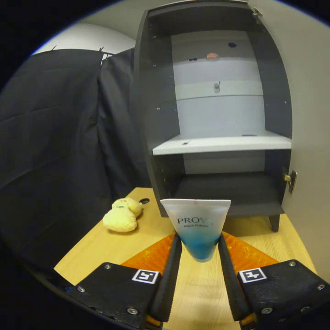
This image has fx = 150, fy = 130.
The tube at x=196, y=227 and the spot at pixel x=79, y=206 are 97.8 cm apart.
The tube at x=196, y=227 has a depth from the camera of 10.4 cm.
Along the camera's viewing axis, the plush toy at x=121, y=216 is 47.1 cm out.
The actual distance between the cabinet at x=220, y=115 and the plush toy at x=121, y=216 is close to 54.6 cm.
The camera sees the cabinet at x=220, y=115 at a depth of 51.5 cm.
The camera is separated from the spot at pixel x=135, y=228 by 47.5 cm.
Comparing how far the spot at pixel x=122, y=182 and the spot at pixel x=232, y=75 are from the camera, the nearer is the spot at pixel x=232, y=75.
